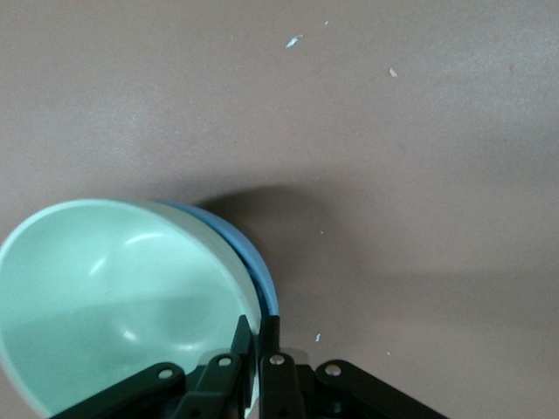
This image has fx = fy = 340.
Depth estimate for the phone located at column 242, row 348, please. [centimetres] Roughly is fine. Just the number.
Not in this picture.

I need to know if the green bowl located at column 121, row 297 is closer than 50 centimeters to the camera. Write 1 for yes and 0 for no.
1

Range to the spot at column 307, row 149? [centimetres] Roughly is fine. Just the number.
20

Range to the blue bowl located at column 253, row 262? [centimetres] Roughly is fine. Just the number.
17

